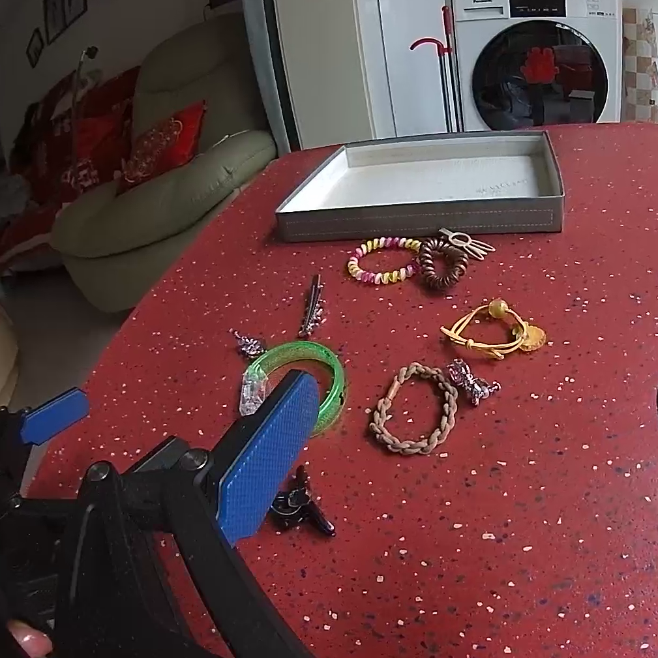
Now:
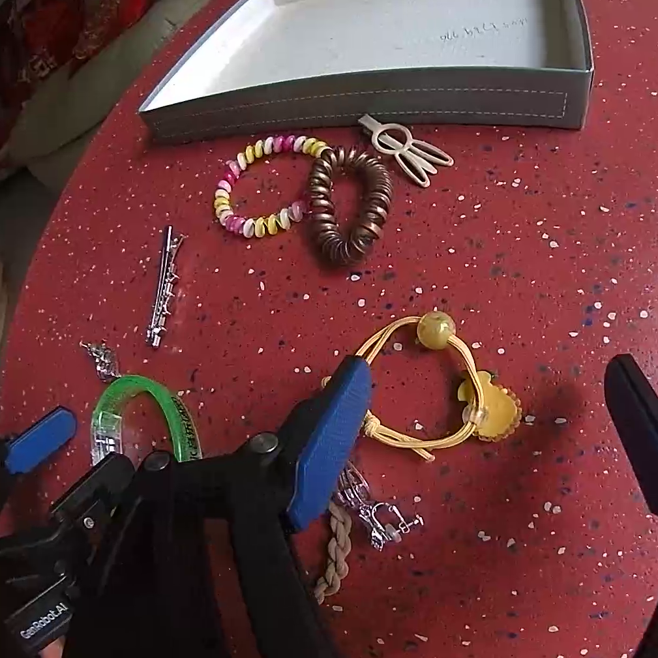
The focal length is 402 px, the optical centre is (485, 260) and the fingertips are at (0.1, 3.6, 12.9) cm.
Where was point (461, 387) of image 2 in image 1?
[513, 329]
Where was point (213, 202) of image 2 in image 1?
[346, 268]
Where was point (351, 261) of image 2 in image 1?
[447, 290]
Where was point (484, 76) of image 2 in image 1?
[502, 204]
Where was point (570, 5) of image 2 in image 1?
[551, 168]
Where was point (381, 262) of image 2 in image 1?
[462, 291]
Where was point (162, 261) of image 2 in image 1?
[313, 294]
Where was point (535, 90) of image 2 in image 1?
[533, 209]
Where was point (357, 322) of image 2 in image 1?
[453, 314]
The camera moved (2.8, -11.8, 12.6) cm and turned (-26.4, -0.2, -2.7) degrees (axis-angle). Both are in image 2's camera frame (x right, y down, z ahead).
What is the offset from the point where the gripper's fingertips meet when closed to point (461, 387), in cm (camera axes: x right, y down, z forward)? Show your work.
Same point in image 1: (513, 329)
Lens distortion: small
Corrected for the turn = (513, 329) rotated by (26.4, 0.2, 2.7) degrees = (516, 141)
Parallax in y = 141 − 387 = -246 px
Pixels from centre = 141 − 260 = -119 px
Depth = (focal length × move down − pixels from centre × move ahead) / parallax = (402 × (-11.8) − (-119) × 12.6) / (-246) = (-4743.6 − (-1499.4)) / (-246) = -3244.2 / (-246) = 13.2 cm
Right of the camera = (x − centre x) × depth / focal length = (461 − 485) × 13.2 / 402 = -0.8 cm
Down from the camera = (y − centre y) × depth / focal length = (387 − 260) × 13.2 / 402 = 4.2 cm
Offset = (right, down, depth) − fingertips = (-0.8, 4.2, 13.2) − (0.1, 3.6, 12.9) = (-0.9, 0.6, 0.3) cm
Between the fingers? yes
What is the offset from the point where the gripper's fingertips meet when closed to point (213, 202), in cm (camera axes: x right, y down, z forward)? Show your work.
Same point in image 1: (346, 268)
Lens distortion: too large to triangulate
Depth ≈ 18.4 cm
Right of the camera ≈ -15.1 cm
Down from the camera ≈ -3.2 cm
Offset = (right, down, depth) − fingertips = (-15.1, -3.2, 18.4) − (0.1, 3.6, 12.9) = (-15.2, -6.8, 5.5) cm
Between the fingers? no
